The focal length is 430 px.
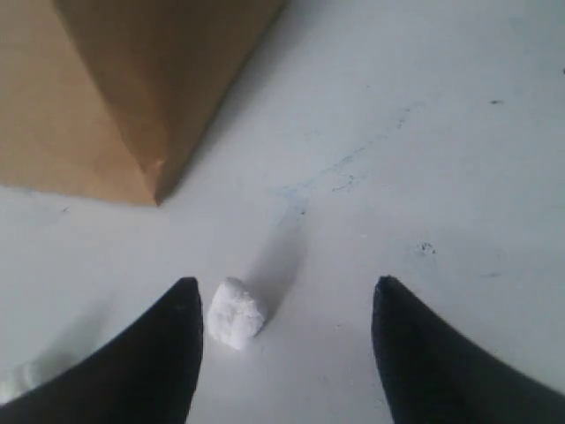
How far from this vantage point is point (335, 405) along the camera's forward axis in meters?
0.148

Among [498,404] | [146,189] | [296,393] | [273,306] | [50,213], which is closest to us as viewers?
[498,404]

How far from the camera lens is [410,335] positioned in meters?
0.089

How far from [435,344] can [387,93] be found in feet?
0.610

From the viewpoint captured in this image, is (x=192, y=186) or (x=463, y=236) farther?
(x=192, y=186)

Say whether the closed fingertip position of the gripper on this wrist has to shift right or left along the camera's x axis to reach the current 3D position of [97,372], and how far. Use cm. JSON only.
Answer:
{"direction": "left", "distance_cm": 3.2}

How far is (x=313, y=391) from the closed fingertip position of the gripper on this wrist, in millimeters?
51

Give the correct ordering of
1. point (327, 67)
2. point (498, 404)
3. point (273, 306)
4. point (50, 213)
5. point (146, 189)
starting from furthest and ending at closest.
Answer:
point (327, 67) > point (50, 213) > point (146, 189) > point (273, 306) > point (498, 404)

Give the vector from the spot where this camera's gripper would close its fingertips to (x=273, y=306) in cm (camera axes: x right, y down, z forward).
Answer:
(-0.5, 1.4, 5.5)

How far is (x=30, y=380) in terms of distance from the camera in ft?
0.532

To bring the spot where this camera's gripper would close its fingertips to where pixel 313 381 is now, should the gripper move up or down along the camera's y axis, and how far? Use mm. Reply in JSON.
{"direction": "down", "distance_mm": 35}

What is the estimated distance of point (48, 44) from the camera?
0.529ft

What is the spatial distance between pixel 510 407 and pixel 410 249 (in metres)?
0.120

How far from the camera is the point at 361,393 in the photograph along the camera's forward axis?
0.491 ft

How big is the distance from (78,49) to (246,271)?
0.108 meters

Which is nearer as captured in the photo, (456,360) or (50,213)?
(456,360)

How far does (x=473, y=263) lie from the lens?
171 millimetres

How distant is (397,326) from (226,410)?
0.088m

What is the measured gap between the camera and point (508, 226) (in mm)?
178

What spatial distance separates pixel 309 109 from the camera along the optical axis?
249 millimetres

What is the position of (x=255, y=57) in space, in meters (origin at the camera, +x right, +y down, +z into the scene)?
(-0.017, -0.091, 0.293)

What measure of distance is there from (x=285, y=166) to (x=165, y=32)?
84 millimetres

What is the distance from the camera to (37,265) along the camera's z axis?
21.6cm

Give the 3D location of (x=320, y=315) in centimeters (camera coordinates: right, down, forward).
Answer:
(1.5, 4.8, 16.9)

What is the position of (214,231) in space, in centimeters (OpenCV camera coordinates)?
(-3.2, 1.9, 20.5)

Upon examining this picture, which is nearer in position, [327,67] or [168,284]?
[168,284]

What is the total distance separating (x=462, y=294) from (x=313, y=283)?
5.6 centimetres
